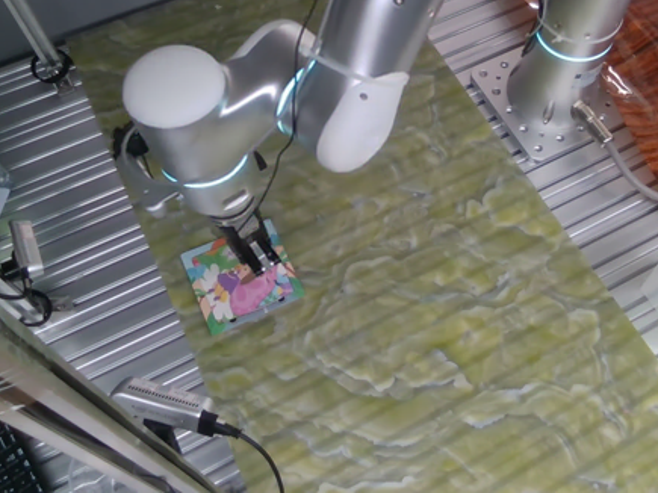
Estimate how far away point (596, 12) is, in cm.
99.6
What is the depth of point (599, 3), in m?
0.98
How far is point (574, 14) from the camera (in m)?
1.01
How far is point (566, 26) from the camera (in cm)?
103.5
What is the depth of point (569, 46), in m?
1.06
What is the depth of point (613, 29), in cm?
104.4
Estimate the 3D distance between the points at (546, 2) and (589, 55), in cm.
10.5
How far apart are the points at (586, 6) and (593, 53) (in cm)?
10.3
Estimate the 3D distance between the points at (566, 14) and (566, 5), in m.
0.01
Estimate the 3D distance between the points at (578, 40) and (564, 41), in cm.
2.2
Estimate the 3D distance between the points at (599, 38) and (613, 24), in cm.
2.7
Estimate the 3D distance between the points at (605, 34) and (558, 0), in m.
0.09
